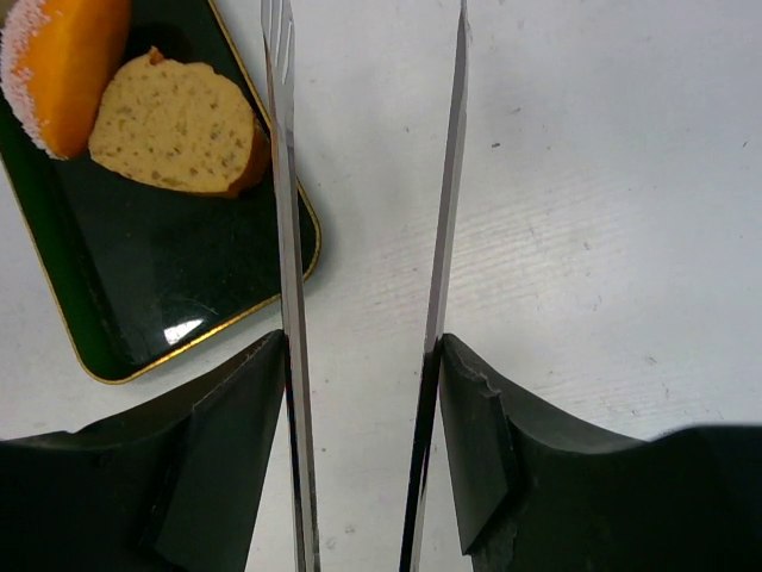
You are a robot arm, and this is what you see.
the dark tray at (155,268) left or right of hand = left
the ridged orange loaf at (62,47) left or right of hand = left
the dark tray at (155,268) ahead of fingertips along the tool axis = 5 in
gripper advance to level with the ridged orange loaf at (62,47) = 7 in
